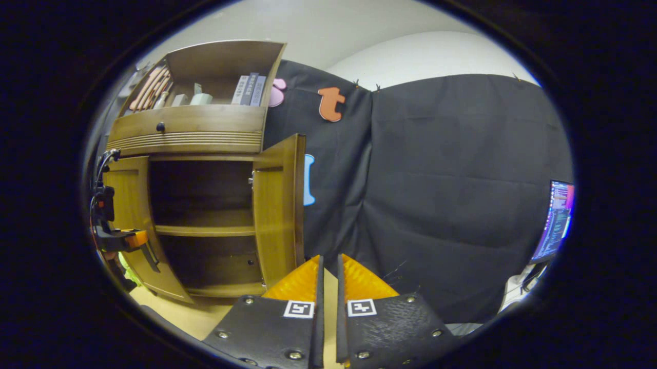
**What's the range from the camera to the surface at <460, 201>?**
21.2 inches

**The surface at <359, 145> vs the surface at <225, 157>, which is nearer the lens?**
the surface at <225, 157>

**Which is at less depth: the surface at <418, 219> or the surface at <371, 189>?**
the surface at <418, 219>

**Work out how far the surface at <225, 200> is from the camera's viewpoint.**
22.4 inches

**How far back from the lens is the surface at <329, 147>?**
34.9 inches

